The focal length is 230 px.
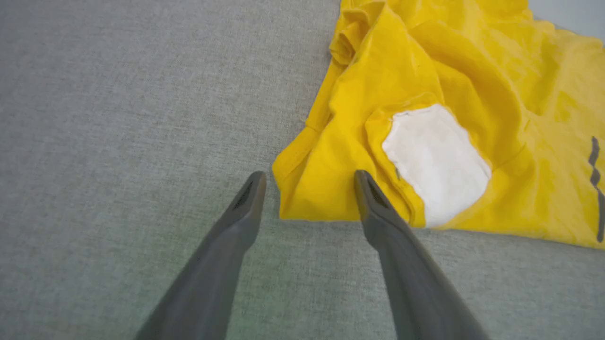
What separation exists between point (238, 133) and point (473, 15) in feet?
0.735

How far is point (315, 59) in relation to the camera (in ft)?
0.505

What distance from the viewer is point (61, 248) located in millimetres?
99

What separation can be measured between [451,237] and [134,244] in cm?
15.8

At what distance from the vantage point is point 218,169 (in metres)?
0.119

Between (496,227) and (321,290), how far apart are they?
100mm

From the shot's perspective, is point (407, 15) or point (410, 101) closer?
point (410, 101)

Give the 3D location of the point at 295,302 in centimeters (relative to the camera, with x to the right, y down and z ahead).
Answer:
(-0.3, 6.4, 10.3)

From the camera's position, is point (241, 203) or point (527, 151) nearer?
point (241, 203)

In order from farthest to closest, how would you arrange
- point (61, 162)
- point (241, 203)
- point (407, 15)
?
point (407, 15) → point (61, 162) → point (241, 203)

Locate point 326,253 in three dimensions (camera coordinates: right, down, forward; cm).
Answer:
(1.2, 4.5, 11.1)

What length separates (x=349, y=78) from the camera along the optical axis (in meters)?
0.122

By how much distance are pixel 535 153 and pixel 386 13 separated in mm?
121

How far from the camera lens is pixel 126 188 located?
11.1 cm

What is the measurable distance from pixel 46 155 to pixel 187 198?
0.256 ft

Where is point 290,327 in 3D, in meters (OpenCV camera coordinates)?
(-0.005, 0.074, 0.100)

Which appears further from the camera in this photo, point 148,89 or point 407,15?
point 407,15

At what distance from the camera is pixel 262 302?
4.00 inches

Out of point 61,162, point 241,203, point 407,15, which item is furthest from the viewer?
point 407,15

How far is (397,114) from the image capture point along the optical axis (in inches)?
4.98

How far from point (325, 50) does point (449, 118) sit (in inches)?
3.59

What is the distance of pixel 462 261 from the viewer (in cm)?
11.8

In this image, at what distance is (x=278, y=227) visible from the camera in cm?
11.3
